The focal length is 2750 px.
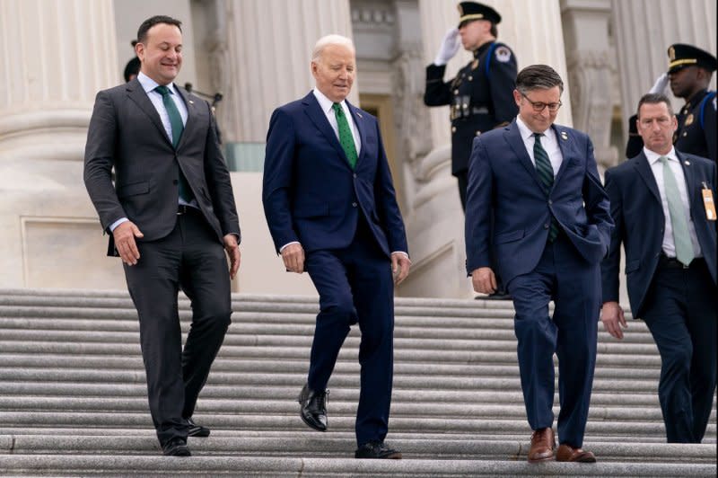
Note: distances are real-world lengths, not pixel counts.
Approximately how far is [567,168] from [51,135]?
8.48 m

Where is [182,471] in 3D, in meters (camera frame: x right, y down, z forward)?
(-0.69, 0.91, 10.75)

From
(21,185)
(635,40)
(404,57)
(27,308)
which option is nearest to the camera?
(27,308)

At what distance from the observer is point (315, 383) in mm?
11904

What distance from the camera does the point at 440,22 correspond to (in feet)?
75.3

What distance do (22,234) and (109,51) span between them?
1.97 meters

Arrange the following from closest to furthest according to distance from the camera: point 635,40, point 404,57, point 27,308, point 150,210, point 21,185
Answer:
point 150,210
point 27,308
point 21,185
point 635,40
point 404,57

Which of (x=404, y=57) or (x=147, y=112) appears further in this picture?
(x=404, y=57)

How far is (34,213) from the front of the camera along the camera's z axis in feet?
63.4

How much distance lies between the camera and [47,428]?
1234 cm

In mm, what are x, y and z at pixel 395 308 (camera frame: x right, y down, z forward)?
(229, 438, 17334)

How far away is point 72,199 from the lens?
19.5m

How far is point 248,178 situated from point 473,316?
12.2 ft

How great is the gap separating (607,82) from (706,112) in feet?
59.1

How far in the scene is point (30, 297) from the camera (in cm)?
1626

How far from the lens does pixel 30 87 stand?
20262 millimetres

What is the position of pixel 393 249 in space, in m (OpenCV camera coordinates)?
(0.15, 0.04, 11.97)

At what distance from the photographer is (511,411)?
559 inches

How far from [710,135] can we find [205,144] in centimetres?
435

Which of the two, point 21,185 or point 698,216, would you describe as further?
point 21,185

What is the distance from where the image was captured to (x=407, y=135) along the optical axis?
3404 centimetres

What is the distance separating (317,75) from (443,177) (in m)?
10.4
